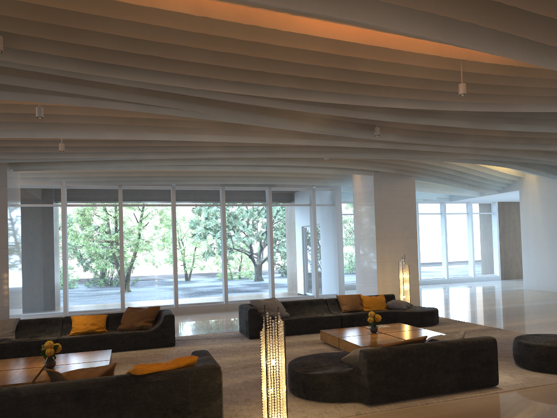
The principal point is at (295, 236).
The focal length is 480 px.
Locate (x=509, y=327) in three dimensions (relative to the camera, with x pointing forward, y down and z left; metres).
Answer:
(9.43, 1.77, -4.20)

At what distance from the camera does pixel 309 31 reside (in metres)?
5.10

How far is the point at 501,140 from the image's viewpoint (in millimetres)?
9217

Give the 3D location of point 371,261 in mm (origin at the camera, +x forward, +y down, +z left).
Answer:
(12708, 649, -2017)

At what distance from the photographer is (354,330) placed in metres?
8.36

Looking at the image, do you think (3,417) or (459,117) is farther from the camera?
(459,117)

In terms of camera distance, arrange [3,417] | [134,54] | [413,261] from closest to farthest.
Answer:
[3,417]
[134,54]
[413,261]

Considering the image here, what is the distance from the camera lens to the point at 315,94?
6046mm

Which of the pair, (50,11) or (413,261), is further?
(413,261)

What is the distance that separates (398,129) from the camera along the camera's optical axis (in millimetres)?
8315

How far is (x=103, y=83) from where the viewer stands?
5.59m

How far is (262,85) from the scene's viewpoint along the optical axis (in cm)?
577

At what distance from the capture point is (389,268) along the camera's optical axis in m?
12.6

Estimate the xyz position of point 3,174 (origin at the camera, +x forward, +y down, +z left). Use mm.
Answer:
(9769, -1252, 5907)

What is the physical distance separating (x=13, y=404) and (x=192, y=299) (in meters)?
9.64

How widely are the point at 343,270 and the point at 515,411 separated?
1012 cm

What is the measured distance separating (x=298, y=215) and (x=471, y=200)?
31.2ft

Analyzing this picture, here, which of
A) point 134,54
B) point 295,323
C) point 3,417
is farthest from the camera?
point 295,323

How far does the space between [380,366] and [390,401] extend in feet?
1.29

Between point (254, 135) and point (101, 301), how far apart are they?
285 inches

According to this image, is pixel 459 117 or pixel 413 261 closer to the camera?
pixel 459 117

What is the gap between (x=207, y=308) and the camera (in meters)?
13.4

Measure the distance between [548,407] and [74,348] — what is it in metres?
6.92
